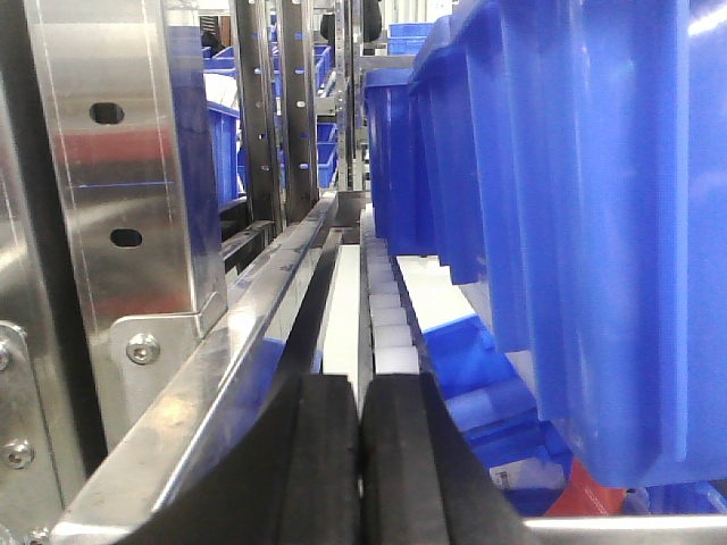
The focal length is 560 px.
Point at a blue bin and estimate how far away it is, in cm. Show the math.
Position in the image: (400, 181)
Opposite edges: (385, 70), (408, 253)
Size in pixels = sqrt((408 - 385)^2 + (253 - 70)^2) = 184 px
True size ≈ 16.9 cm
Depth = focal length * true size / size in pixels = 560 * 16.9 / 184 = 51.4 cm
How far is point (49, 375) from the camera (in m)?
0.26
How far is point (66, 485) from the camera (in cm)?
28.0
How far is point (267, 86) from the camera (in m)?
0.97
